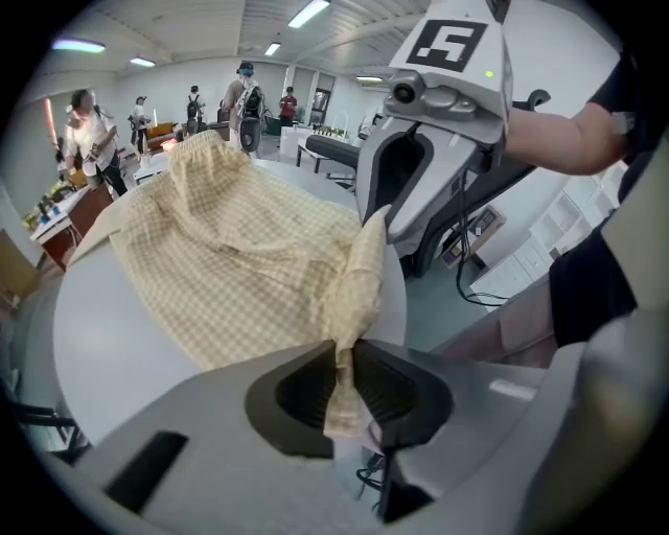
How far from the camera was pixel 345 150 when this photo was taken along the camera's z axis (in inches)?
10.11

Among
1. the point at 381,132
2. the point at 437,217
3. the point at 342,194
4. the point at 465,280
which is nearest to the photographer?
the point at 381,132

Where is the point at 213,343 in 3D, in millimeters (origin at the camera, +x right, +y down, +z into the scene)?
(-94, 59, 92)

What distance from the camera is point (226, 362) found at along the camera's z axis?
0.291 feet

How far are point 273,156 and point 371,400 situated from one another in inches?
159.96

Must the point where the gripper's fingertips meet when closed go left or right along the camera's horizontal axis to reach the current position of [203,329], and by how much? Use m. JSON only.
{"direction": "left", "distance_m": 0.113}

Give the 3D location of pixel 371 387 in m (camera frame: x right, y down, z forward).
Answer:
(0.019, 0.074, 0.080)

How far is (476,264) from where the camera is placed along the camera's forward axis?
1.624 metres

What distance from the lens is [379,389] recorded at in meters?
0.073

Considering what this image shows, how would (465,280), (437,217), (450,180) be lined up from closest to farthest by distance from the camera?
(450,180)
(437,217)
(465,280)

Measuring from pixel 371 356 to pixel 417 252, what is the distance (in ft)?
1.624

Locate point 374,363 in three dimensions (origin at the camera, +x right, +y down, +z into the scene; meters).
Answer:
(0.019, 0.054, 0.076)

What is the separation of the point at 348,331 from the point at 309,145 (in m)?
0.332

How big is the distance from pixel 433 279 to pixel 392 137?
1376mm

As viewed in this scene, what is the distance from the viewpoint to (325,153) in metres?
0.265

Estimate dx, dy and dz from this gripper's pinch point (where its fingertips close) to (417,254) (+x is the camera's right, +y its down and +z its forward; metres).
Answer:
(0.251, -0.084, 0.389)

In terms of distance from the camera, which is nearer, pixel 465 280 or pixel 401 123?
pixel 401 123

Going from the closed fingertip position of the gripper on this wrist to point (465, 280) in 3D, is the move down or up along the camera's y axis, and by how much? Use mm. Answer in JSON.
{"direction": "down", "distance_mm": 122}

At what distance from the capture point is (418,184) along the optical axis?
0.345 ft

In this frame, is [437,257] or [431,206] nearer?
[431,206]

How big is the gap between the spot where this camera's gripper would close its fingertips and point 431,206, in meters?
0.112

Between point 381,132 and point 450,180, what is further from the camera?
point 381,132

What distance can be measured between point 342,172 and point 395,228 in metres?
1.434

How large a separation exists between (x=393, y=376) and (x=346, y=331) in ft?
0.149

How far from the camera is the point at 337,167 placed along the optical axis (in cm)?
123.9

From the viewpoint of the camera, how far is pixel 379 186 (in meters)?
0.133

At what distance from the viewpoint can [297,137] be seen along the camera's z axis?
2.842m
